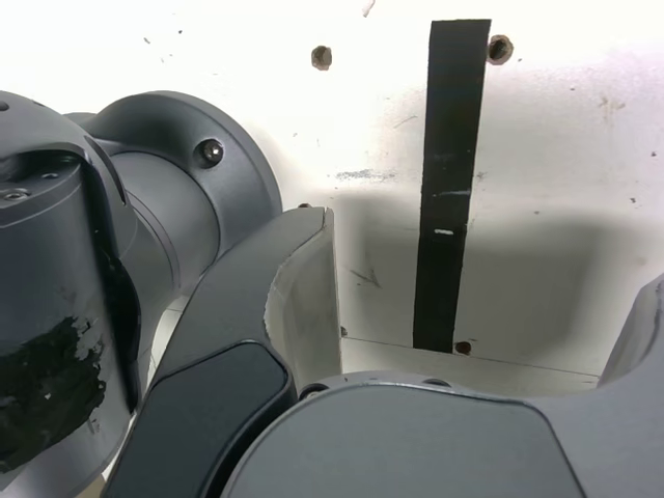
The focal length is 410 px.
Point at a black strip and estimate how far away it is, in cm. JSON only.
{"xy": [452, 177], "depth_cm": 16.5}
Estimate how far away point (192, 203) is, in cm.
16.8
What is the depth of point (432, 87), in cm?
15.1
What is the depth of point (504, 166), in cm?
15.7
